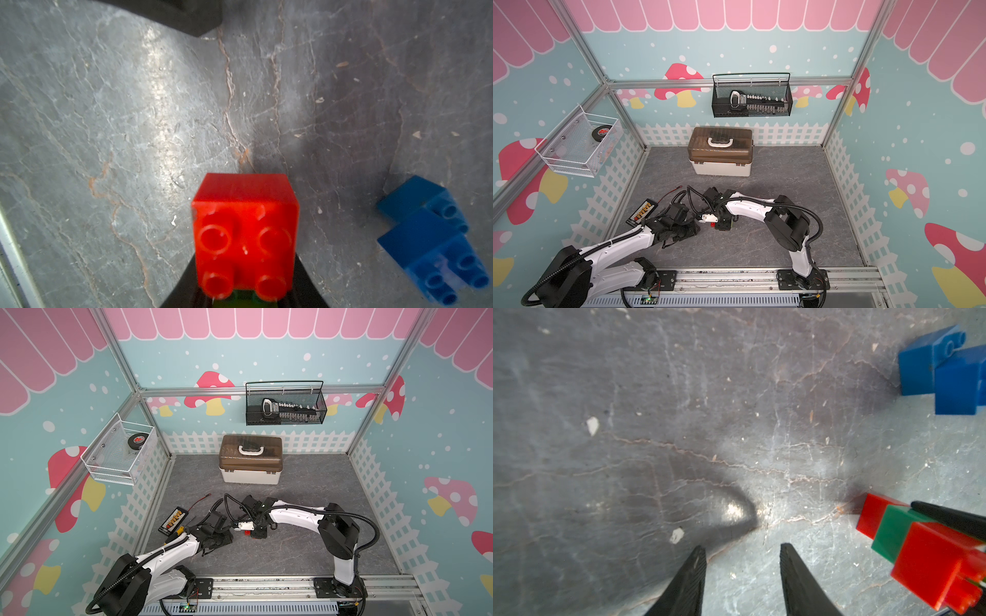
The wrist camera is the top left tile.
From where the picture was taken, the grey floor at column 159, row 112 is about 103 mm away.
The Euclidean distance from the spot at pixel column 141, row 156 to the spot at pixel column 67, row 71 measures 58 mm.
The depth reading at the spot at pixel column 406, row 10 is 92 mm.
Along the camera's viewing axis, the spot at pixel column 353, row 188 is 118 mm out.
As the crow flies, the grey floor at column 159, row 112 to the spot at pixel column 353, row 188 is 133 mm.
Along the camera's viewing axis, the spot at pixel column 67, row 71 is 96 mm out.
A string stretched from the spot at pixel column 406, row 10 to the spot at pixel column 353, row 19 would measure 28 mm.
